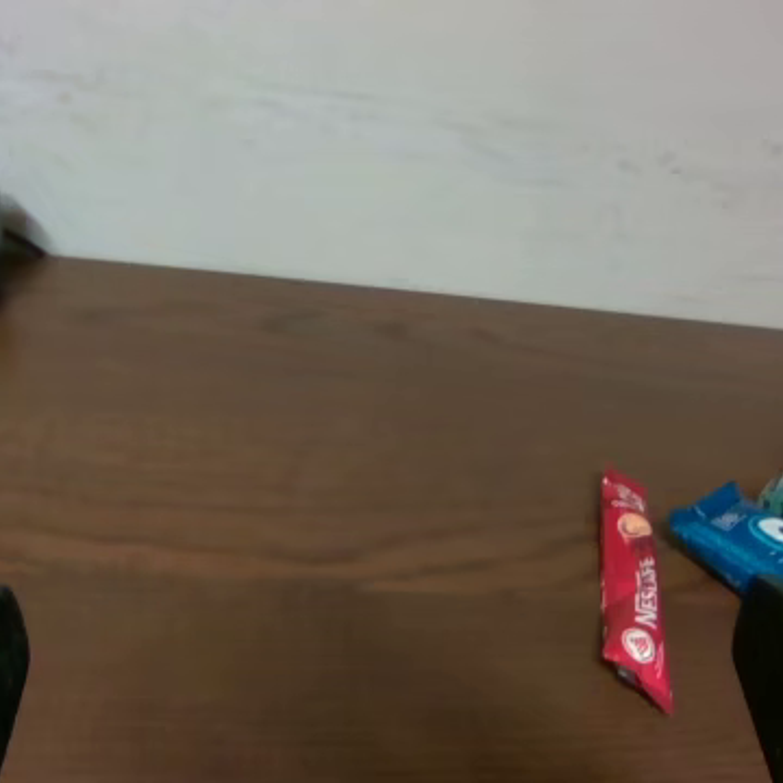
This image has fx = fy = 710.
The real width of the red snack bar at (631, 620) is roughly 0.026 m.
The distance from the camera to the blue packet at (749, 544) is 0.350 m.
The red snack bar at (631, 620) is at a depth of 0.318 m.
